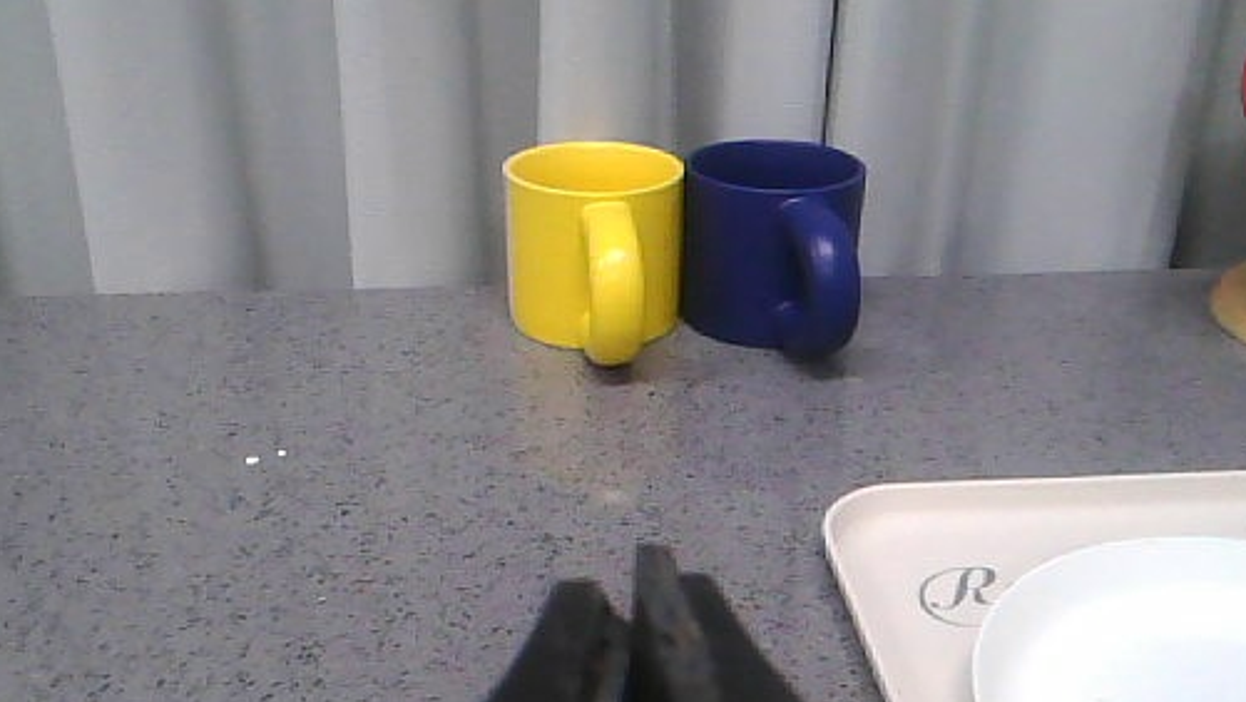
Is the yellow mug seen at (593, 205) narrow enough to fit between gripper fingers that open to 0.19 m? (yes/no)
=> yes
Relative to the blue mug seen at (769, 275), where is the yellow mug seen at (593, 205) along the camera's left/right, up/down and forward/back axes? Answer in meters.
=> left 0.084 m; up 0.031 m; back 0.020 m
